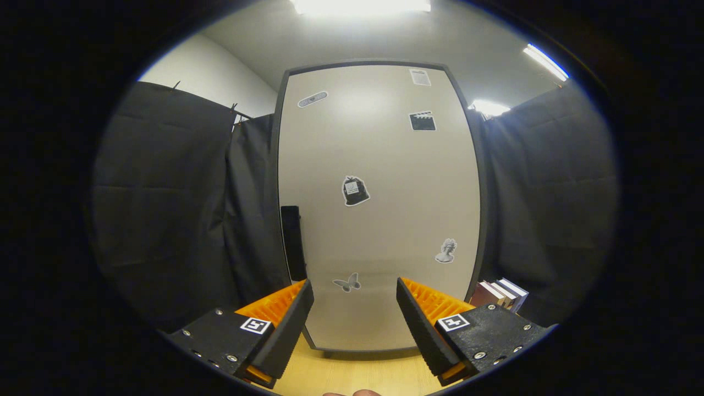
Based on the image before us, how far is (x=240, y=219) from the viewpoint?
2.853 feet

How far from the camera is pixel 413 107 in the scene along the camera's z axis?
0.210 meters

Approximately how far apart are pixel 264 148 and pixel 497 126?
4.934ft

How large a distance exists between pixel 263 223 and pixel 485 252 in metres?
1.264

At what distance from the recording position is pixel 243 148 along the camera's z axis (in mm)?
978

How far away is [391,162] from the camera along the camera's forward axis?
0.697 feet

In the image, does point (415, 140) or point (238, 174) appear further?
point (238, 174)

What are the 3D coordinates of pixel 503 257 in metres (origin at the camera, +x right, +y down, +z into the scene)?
(0.801, 0.330, 0.705)

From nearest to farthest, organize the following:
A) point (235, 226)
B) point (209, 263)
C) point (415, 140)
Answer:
1. point (415, 140)
2. point (209, 263)
3. point (235, 226)

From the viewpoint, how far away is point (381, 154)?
212 mm

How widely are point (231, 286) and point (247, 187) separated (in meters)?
0.687

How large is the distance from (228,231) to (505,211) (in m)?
1.558

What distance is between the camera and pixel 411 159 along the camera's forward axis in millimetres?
212

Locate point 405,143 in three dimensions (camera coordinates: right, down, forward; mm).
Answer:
(60, -89, 212)

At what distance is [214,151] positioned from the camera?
32.22 inches

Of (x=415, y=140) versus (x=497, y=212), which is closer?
(x=415, y=140)

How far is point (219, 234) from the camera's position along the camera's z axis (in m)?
0.793

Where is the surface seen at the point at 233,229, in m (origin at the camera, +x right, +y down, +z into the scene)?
(-0.707, 0.160, 0.847)

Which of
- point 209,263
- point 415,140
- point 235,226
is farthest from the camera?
point 235,226

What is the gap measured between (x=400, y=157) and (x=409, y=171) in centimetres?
2.3

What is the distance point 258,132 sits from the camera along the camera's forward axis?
102.6 cm

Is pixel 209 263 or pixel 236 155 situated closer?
pixel 209 263

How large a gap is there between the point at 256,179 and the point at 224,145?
405 mm
